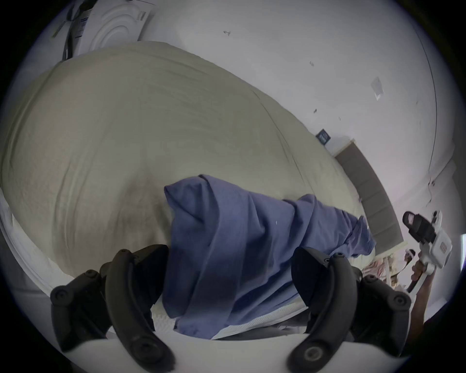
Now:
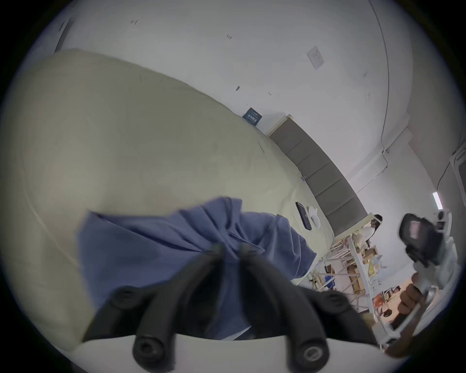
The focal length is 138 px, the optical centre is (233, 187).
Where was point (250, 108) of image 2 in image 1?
[323, 129]
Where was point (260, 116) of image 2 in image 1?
[329, 137]
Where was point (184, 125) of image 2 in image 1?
[303, 146]
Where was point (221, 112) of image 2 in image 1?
[307, 133]
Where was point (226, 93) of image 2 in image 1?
[305, 114]
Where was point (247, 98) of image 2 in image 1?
[321, 121]
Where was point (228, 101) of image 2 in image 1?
[306, 120]
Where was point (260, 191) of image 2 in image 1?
[341, 203]
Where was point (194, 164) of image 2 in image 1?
[318, 177]
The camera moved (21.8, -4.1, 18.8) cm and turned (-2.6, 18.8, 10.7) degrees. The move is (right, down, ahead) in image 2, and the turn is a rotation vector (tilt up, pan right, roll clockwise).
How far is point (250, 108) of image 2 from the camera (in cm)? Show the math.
Match in image 1: (323, 129)
Lens distortion: too large to triangulate
Depth by eye ≈ 112.1 cm
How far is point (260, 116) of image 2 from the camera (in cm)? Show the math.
Match in image 1: (329, 137)
Lens distortion: too large to triangulate
Depth by eye ≈ 121.5 cm
